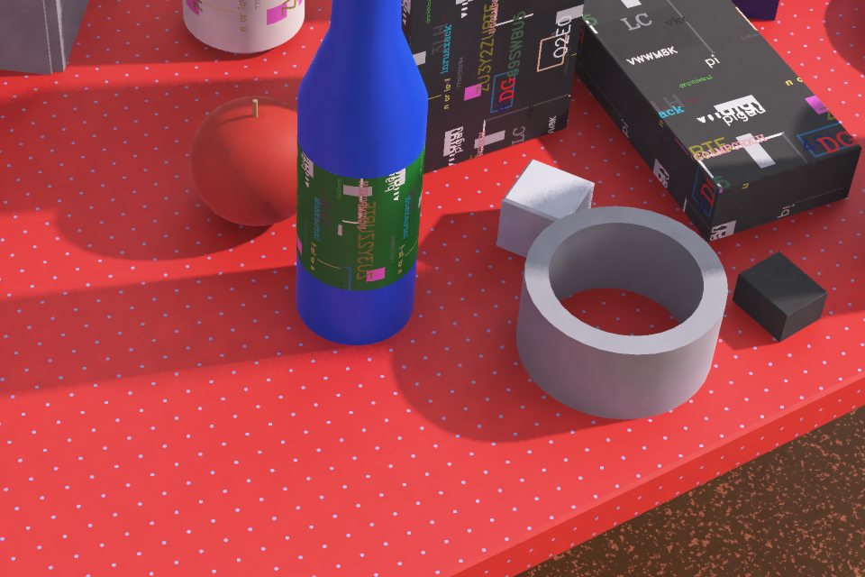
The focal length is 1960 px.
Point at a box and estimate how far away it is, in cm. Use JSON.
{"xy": [714, 111], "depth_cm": 105.7}
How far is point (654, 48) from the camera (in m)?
1.091
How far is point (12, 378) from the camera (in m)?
0.953
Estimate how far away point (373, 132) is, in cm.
87.8
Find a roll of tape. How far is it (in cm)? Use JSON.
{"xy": [637, 267], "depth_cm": 100.2}
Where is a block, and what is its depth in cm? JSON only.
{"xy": [539, 205], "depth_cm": 100.4}
